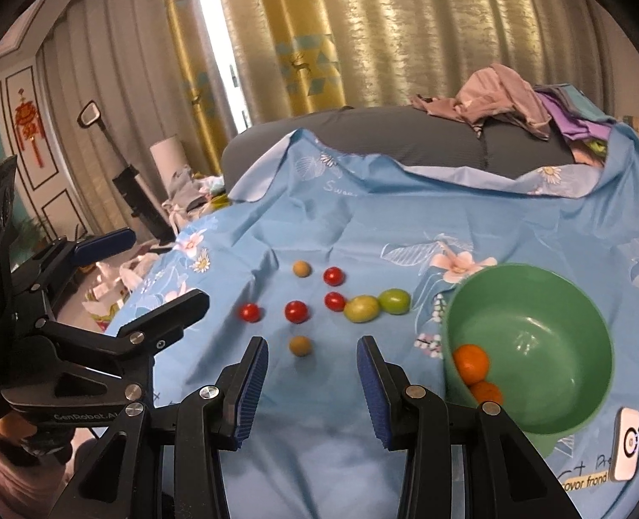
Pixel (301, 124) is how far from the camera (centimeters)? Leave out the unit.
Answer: 67.7
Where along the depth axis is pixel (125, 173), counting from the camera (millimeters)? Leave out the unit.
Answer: 1061
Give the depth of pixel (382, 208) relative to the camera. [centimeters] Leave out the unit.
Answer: 55.8
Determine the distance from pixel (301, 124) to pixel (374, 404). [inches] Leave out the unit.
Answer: 29.3
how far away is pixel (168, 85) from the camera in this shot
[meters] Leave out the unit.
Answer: 0.980
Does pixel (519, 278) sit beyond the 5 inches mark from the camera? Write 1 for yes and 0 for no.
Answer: 1
